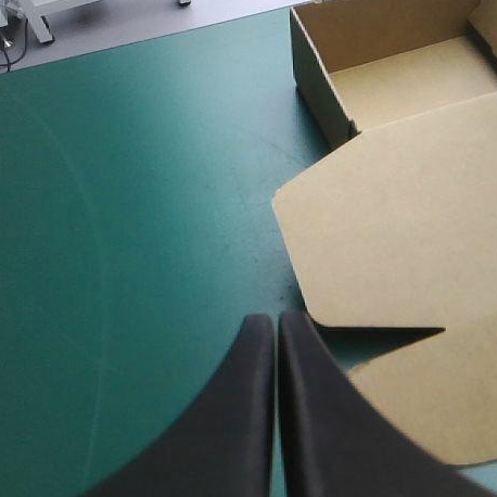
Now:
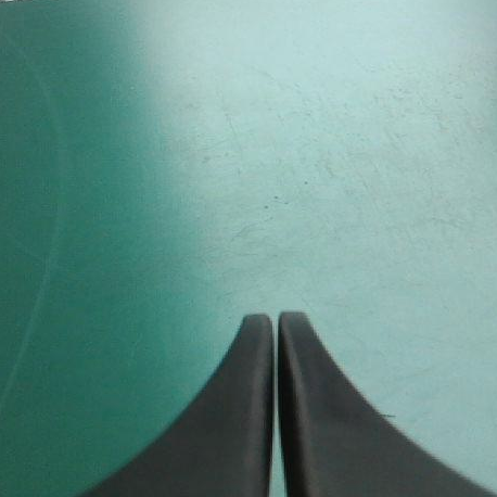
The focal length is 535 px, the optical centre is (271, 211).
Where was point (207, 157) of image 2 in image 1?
[227, 245]
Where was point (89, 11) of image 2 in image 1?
[105, 74]
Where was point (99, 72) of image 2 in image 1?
[122, 150]
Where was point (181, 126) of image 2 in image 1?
[201, 210]
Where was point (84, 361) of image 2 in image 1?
hidden
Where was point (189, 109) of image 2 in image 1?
[207, 189]
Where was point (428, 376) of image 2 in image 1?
hidden
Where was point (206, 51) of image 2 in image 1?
[218, 119]
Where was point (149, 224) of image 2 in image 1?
[181, 321]
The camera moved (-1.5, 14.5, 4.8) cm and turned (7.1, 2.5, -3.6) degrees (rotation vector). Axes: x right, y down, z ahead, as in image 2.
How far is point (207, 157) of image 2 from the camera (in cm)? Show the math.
Same point in image 1: (227, 245)
Lens distortion: small
Corrected for the turn = (227, 245) rotated by (-7.1, -2.5, 3.6) degrees = (198, 309)
Shift in y = 309 - 157 = 152 px
Pixels from centre = 309 - 211 = 98 px
Depth = (focal length * move down - pixels from centre * move ahead) / shift = (535 * 14.5 - 98 * 4.8) / 152 = (7757.5 - 470.4) / 152 = 7287.1 / 152 = 47.9 cm
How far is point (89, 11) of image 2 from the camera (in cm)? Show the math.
Same point in image 1: (105, 74)
Lens distortion: small
Corrected for the turn = (105, 74) rotated by (-7.1, -2.5, 3.6) degrees = (90, 131)
Shift in y = 131 - 11 = 120 px
Pixels from centre = 131 - 211 = -80 px
Depth = (focal length * move down - pixels from centre * move ahead) / shift = (535 * 14.5 - (-80) * 4.8) / 120 = (7757.5 - (-384)) / 120 = 8141.5 / 120 = 67.8 cm
